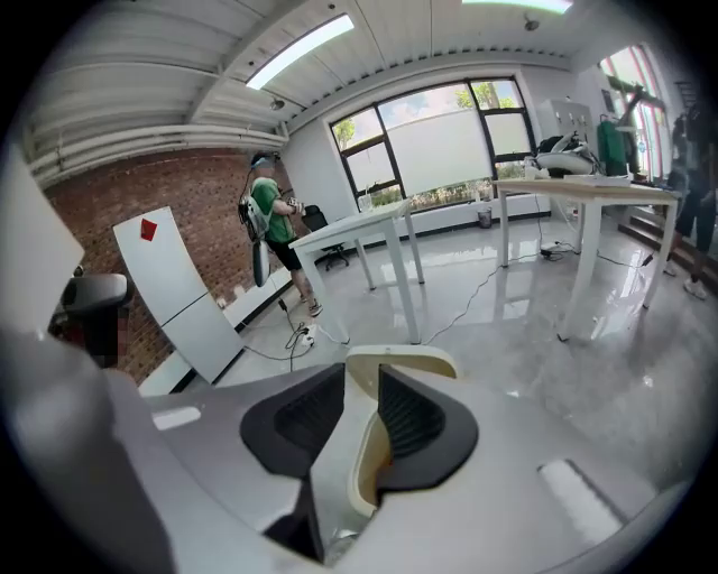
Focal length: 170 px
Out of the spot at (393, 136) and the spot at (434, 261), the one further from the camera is the spot at (393, 136).
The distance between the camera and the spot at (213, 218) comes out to 1.66 meters.
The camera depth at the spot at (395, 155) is 2.54 meters.
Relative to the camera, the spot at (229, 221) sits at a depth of 1.86 meters.
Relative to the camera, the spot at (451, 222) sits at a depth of 2.61 meters.
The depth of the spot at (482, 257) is 1.56 meters.
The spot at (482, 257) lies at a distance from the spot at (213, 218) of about 3.22 meters.
